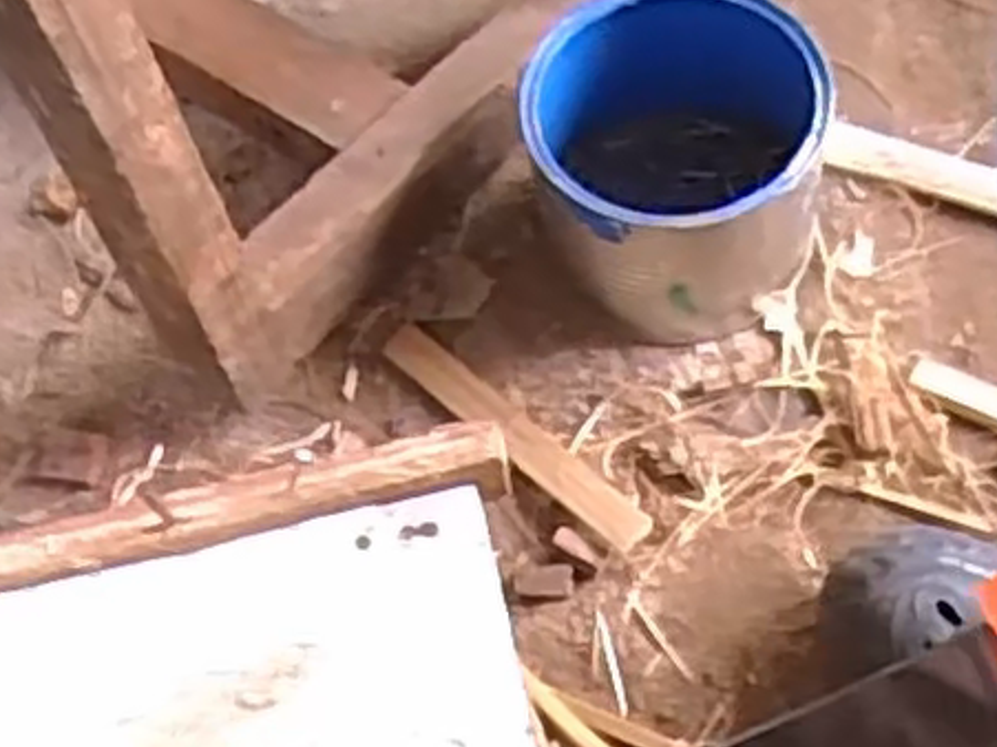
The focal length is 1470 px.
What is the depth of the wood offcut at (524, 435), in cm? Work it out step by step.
Edges: (395, 331), (640, 544)
True span ≈ 17.2 cm
Apparent span = √((640 - 395)² + (544 - 331)²) = 325 px
Distance from the camera = focal length · true span / apparent span = 1470 · 17.2 / 325 = 77.8 cm
